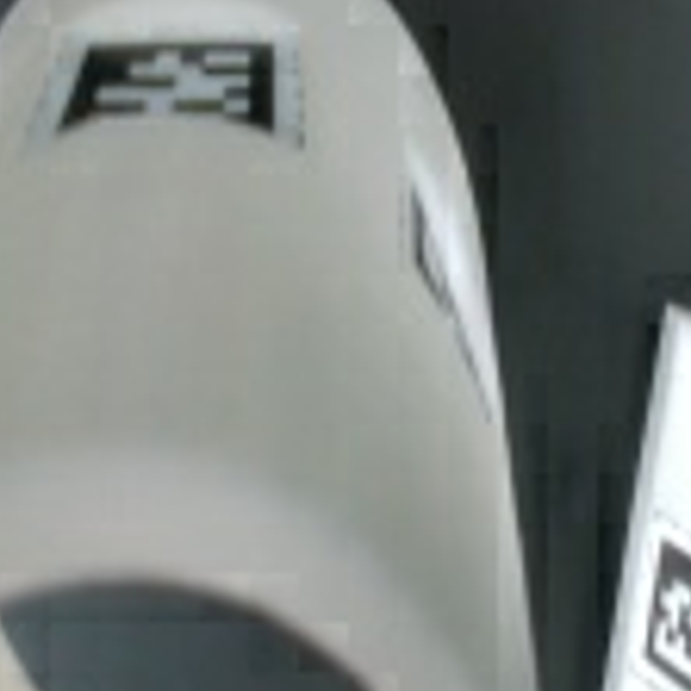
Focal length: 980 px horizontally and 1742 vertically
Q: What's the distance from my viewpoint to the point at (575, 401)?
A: Close to 25.9 cm.
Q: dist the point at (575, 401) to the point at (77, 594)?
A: I get 13.2 cm.
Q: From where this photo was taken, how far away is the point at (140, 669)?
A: The depth is 26.4 cm.
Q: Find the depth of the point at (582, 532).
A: Around 26.4 cm.
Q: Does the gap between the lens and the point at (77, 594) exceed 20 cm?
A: yes
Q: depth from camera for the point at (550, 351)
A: 25.7 cm.
